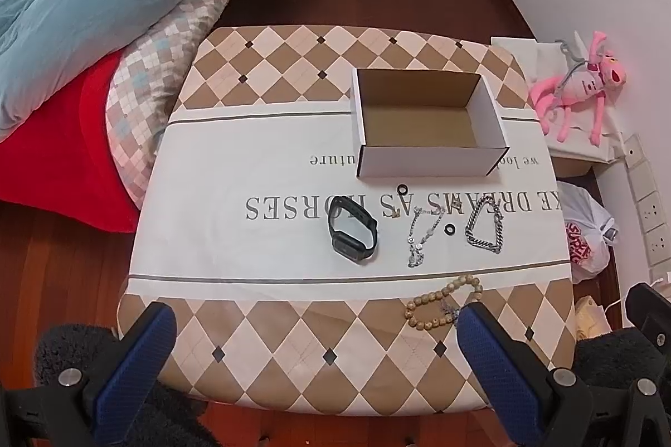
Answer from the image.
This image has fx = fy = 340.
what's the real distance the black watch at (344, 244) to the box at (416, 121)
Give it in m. 0.212m
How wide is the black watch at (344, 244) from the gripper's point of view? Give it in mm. 55mm
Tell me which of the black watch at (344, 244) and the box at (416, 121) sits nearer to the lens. the black watch
